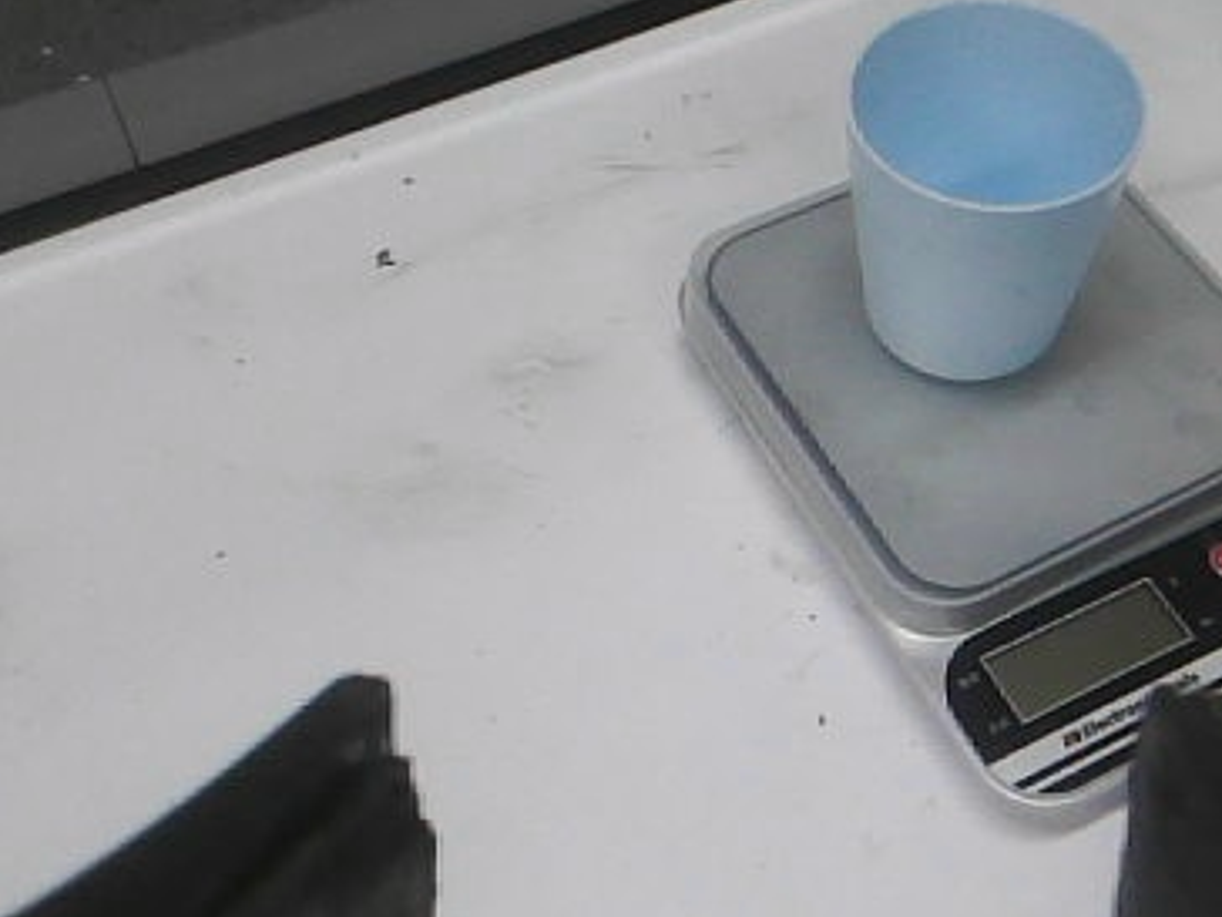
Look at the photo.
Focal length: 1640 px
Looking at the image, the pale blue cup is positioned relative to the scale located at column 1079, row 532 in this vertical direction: up.
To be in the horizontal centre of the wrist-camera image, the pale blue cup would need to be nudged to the left.
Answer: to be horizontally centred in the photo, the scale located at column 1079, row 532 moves left.
